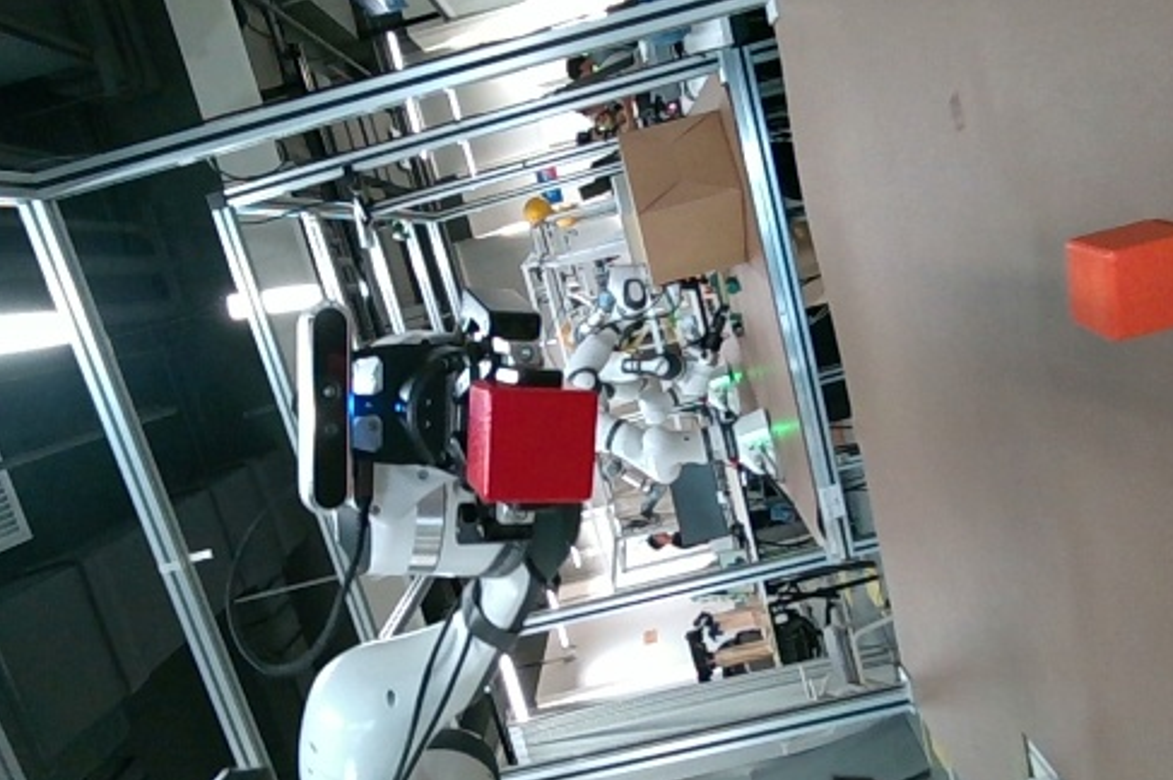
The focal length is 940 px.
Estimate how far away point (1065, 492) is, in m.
0.736
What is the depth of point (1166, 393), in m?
0.550
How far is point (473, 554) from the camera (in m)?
0.560
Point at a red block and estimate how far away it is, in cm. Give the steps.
Location: (1135, 275)
Edges: (1135, 225), (1135, 335)
Size in pixels = 335 - 225 = 110 px
True size ≈ 6.1 cm
Depth = focal length · true size / size in pixels = 940 · 6.1 / 110 = 52.1 cm
